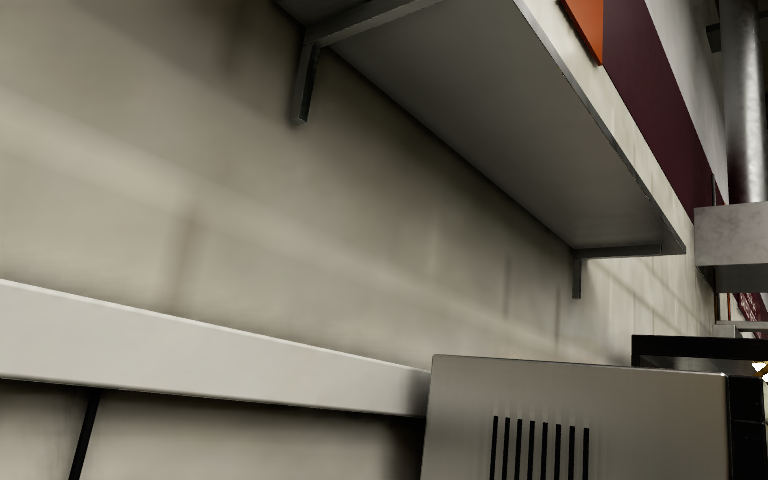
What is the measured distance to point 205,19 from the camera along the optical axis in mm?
610

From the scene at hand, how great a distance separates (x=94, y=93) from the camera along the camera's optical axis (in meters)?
0.51

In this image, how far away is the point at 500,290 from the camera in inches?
45.08

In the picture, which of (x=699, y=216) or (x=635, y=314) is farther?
(x=699, y=216)

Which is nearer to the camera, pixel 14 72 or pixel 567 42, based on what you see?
pixel 14 72

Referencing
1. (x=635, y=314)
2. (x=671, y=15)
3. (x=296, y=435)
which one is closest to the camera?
(x=296, y=435)

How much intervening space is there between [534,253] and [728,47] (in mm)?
3252

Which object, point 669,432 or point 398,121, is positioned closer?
point 669,432

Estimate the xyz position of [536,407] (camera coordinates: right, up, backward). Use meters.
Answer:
(0.184, -0.202, -0.668)

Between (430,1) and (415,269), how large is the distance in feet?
1.39

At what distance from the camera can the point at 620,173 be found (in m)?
1.04

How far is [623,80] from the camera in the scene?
209.7 centimetres

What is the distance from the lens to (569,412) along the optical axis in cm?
64.4

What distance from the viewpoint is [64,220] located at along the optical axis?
1.572ft

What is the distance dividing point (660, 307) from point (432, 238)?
179.8cm

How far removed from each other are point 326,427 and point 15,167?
1.509 ft

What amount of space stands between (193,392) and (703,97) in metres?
4.41

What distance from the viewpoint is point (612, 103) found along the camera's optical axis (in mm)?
1959

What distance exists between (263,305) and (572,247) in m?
1.08

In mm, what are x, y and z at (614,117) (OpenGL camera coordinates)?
(820, 436, -1967)

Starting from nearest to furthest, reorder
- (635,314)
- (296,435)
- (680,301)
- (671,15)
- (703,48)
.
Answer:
1. (296,435)
2. (635,314)
3. (680,301)
4. (671,15)
5. (703,48)

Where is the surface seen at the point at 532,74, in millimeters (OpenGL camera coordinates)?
(207, 231, -772)

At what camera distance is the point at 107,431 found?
1.626 feet
